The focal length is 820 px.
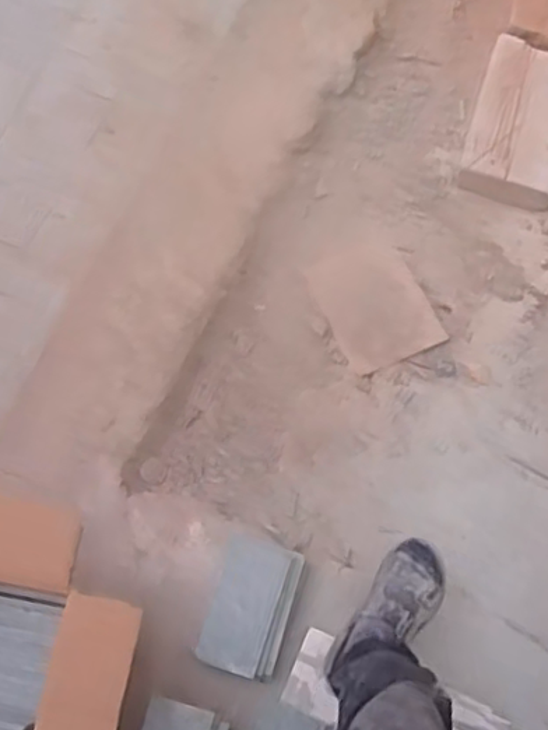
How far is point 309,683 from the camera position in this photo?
4.274 ft

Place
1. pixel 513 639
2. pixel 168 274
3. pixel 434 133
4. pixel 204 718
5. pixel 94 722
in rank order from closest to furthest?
pixel 94 722 → pixel 204 718 → pixel 513 639 → pixel 168 274 → pixel 434 133

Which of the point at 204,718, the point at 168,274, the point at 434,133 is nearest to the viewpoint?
the point at 204,718

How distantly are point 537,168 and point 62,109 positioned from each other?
3.491 ft

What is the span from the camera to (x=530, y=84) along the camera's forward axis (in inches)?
69.19

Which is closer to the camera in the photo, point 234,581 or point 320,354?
point 234,581

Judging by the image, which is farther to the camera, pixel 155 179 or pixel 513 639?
pixel 155 179

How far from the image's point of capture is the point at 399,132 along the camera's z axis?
182.3 centimetres

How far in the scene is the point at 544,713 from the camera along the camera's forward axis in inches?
53.58

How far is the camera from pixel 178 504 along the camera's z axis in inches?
57.36

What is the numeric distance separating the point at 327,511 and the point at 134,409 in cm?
40.4

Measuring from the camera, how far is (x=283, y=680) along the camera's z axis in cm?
130.9

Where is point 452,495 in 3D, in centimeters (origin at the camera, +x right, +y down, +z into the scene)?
(33.6, 24.7, 153.0)

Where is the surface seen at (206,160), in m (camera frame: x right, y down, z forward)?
(-0.138, -0.415, 1.712)

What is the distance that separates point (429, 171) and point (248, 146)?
0.40m

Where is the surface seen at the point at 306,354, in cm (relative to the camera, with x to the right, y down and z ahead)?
(6.5, -1.9, 162.9)

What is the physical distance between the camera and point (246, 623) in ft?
4.20

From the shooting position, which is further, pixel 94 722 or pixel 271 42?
pixel 271 42

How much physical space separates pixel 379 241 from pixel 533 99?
0.44 meters

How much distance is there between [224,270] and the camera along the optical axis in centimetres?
161.3

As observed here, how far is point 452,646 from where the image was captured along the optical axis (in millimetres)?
1424

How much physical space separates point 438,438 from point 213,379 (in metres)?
0.45

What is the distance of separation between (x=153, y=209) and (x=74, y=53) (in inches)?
27.55
